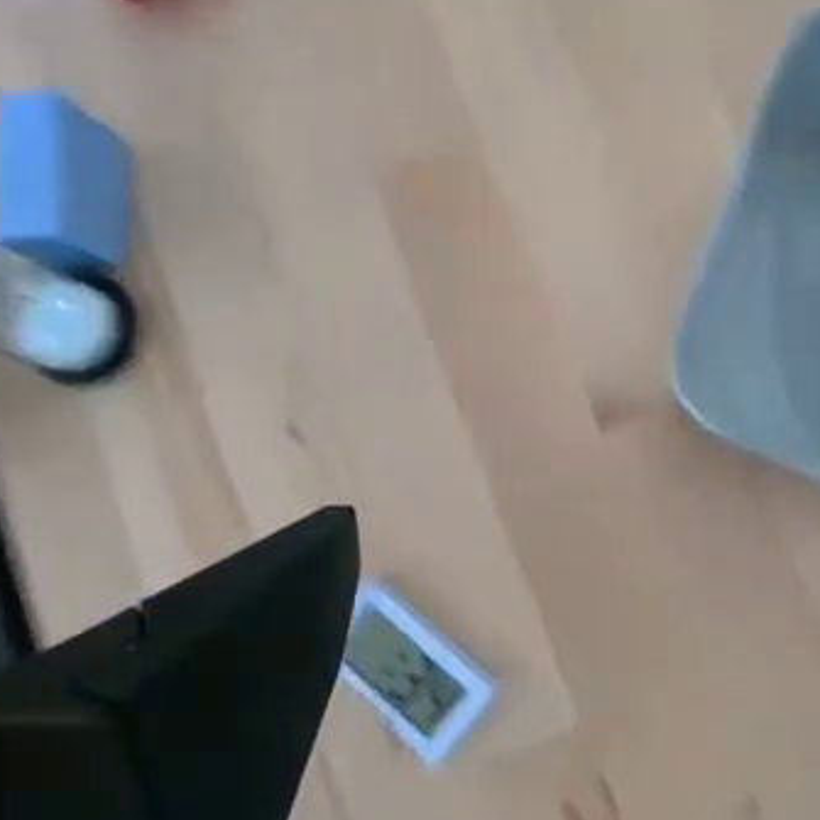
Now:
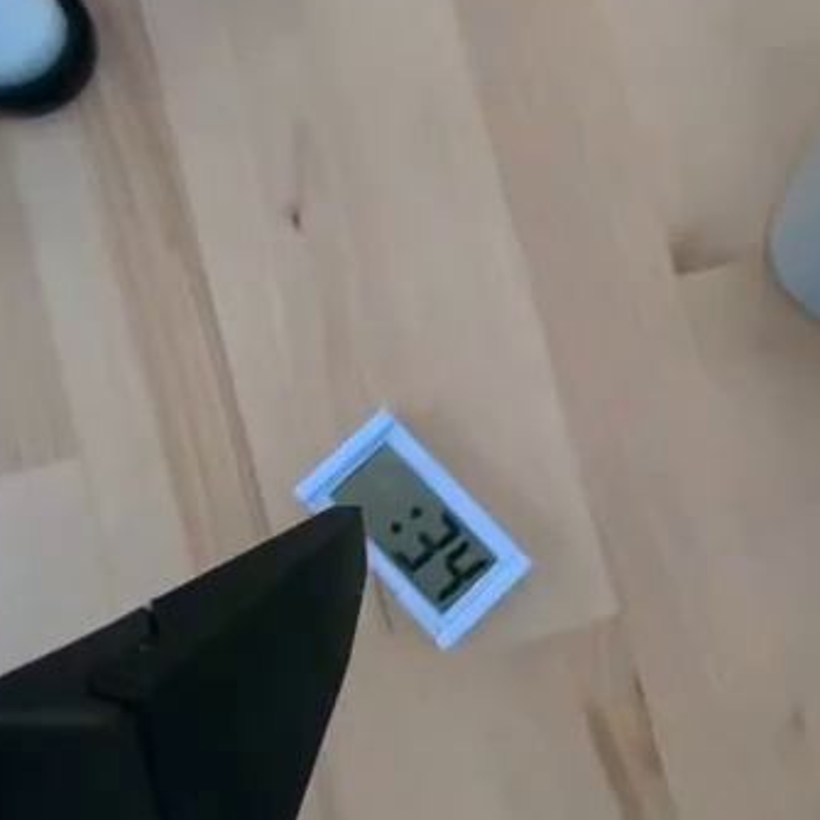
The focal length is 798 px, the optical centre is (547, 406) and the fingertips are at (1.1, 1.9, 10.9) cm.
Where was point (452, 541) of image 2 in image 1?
[432, 678]
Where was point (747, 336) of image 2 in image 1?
[668, 476]
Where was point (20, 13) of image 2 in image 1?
[83, 317]
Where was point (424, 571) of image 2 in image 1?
[414, 704]
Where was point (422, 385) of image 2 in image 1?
[401, 551]
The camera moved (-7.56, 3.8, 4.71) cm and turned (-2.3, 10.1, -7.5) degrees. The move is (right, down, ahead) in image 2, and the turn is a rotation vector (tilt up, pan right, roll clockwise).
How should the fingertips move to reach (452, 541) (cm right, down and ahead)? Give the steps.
Same point in image 1: (432, 678)
Lens distortion: small
Without the rotation = (432, 678) rotated by (2.3, -10.1, 7.5) degrees = (252, 627)
Parallax in x = 252 - 452 = -200 px
Pixels from centre = 252 - 547 = -295 px
Depth = (focal length * move right - pixels from centre * move ahead) / parallax = (798 * (-7.56) - (-295) * 4.71) / (-200) = (-6032.88 - (-1389.45)) / (-200) = -4643.43 / (-200) = 23.2 cm
Right of the camera = (x - centre x) * depth / focal length = (452 - 547) * 23.2 / 798 = -2.8 cm
Down from the camera = (y - centre y) * depth / focal length = (541 - 406) * 23.2 / 798 = 3.9 cm
From the fingertips = (right, down, depth) - fingertips = (-2.8, 3.9, 23.2) - (1.1, 1.9, 10.9) = (-3.9, 2.0, 12.3) cm
If I closed now, would that point be between the fingertips? no
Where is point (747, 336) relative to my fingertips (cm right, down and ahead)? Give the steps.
Same point in image 1: (668, 476)
Lens distortion: small
Without the rotation = (668, 476) rotated by (2.3, -10.1, 7.5) degrees = (519, 449)
Parallax in x = 519 - 747 = -228 px
Pixels from centre = 519 - 547 = -28 px
Depth = (focal length * move right - pixels from centre * move ahead) / parallax = (798 * (-7.56) - (-28) * 4.71) / (-228) = (-6032.88 - (-131.88)) / (-228) = -5901 / (-228) = 25.9 cm
Right of the camera = (x - centre x) * depth / focal length = (747 - 547) * 25.9 / 798 = 6.5 cm
Down from the camera = (y - centre y) * depth / focal length = (336 - 406) * 25.9 / 798 = -2.3 cm
From the fingertips = (right, down, depth) - fingertips = (6.5, -2.3, 25.9) - (1.1, 1.9, 10.9) = (5.4, -4.2, 15.0) cm
If I closed now, would that point be between the fingertips? no
